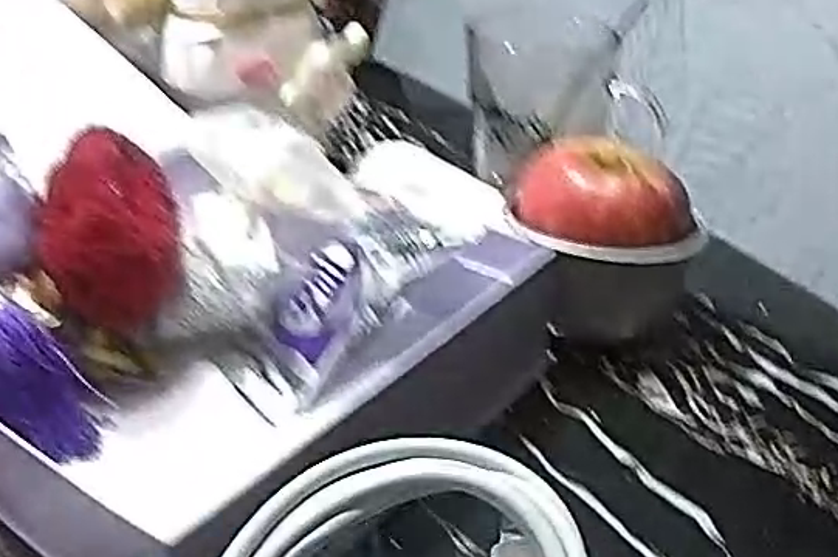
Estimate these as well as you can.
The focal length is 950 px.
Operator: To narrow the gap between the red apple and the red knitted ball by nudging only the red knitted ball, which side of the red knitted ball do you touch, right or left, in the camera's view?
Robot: Left.
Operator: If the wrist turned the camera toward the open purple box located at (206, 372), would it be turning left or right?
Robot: Left.
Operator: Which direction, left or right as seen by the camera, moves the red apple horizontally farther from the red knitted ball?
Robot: Right.
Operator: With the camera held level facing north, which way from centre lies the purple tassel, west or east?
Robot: West.
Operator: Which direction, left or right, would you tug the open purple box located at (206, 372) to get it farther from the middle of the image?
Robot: Left.
